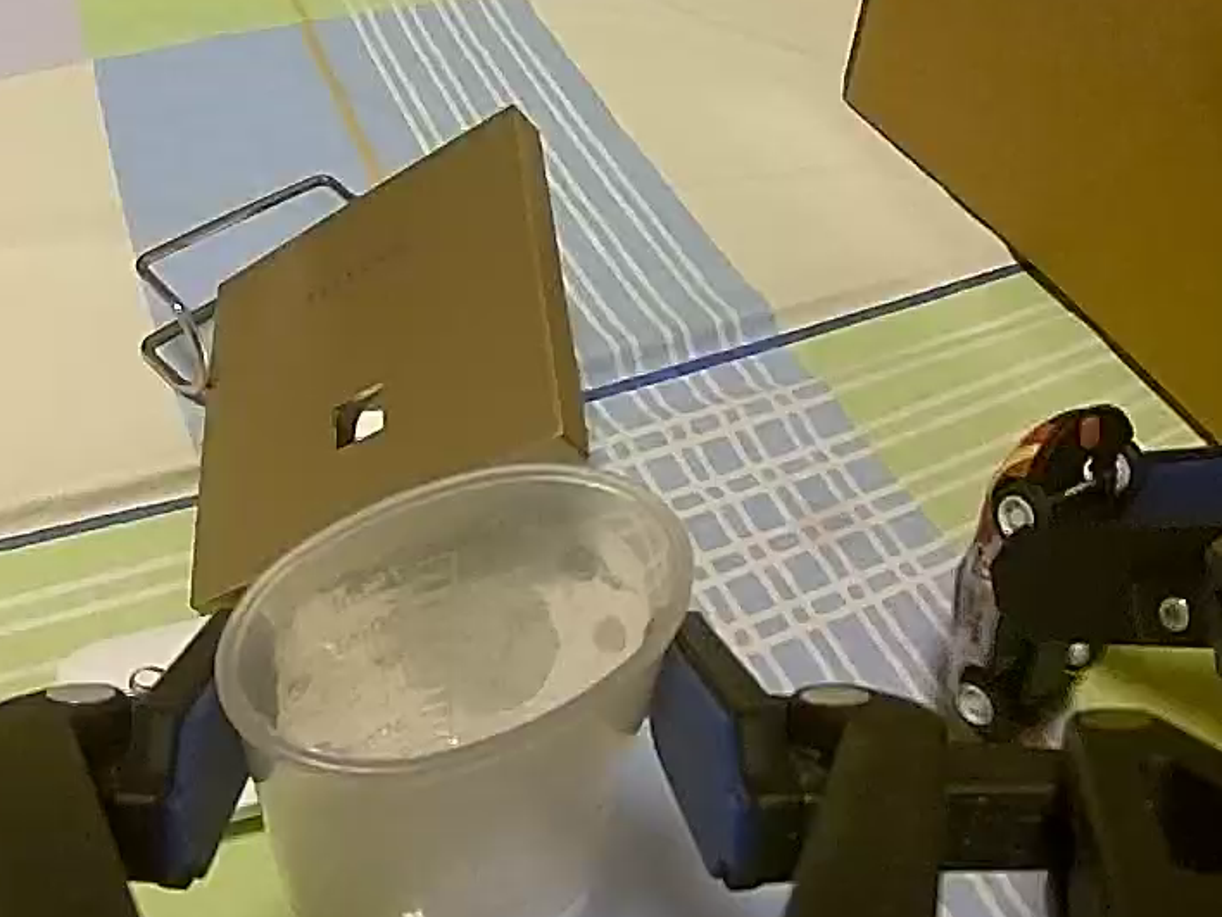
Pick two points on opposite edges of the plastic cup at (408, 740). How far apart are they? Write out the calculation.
Real size ≈ 4.3 cm
Edge pixels: (260, 790), (663, 655)
Apparent size = √((663 − 260)² + (790 − 655)²) = 425 px
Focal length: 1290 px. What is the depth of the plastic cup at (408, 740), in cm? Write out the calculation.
Distance = focal length × real size ÷ apparent size = 1290 × 4.3 ÷ 425 = 13.1 cm
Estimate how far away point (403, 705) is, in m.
0.141
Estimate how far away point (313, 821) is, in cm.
12.5
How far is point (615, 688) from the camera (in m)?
0.124
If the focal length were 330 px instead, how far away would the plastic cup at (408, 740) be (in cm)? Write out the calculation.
Distance = focal length × real size ÷ apparent size = 330 × 4.3 ÷ 425 = 3.3 cm
